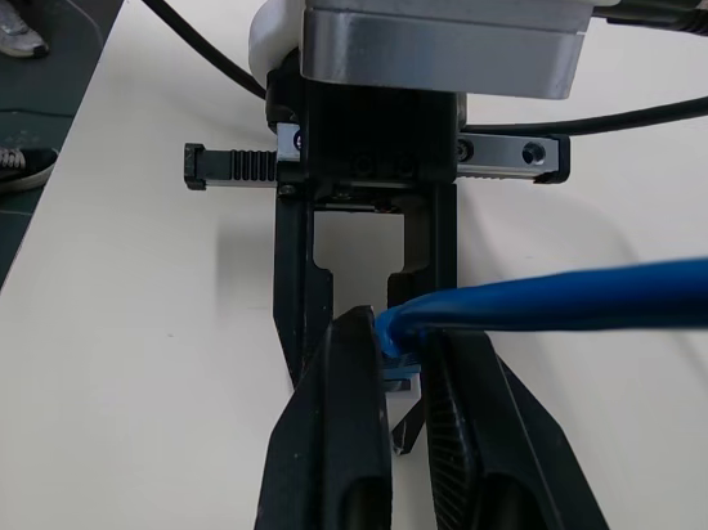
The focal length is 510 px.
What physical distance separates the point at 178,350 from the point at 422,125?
116 millimetres

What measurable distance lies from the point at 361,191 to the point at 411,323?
0.060 metres

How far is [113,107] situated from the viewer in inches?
9.16

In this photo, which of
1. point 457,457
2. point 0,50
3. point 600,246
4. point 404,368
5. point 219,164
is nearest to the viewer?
point 457,457

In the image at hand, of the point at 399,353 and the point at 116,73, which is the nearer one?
the point at 399,353

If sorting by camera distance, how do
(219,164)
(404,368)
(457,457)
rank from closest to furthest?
(457,457) → (404,368) → (219,164)

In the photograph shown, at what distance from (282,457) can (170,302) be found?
0.138m

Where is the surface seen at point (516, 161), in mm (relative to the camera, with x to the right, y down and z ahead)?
(45, -28, 140)

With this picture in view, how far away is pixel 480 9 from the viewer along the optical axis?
80 mm

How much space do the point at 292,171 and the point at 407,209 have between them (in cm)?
3.5

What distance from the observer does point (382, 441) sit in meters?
0.063

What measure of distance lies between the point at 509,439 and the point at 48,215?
0.662ft

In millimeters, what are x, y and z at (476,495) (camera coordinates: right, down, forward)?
(15, 28, 60)

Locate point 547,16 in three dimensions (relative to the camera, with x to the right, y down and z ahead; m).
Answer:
(0.031, -0.039, 0.081)

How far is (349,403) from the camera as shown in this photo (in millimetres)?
66

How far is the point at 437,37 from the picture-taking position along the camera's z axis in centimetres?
8.2

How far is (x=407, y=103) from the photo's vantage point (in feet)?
0.407

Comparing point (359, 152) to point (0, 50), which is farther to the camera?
point (0, 50)

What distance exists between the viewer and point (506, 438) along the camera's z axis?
63 mm

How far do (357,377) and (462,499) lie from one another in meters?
0.020

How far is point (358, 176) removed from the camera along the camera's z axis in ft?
0.409

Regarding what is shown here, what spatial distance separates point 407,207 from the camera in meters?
0.142

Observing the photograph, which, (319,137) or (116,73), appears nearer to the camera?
(319,137)
